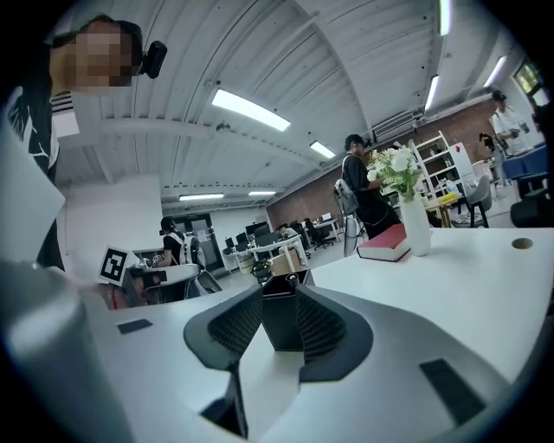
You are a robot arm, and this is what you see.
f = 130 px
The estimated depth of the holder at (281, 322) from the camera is 17.1 cm.
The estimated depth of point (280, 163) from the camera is 370.0 cm.
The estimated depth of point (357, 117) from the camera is 232.5 cm.
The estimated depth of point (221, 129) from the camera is 146.1 cm.
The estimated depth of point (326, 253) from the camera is 331.4 cm.
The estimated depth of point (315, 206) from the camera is 467.9 cm.
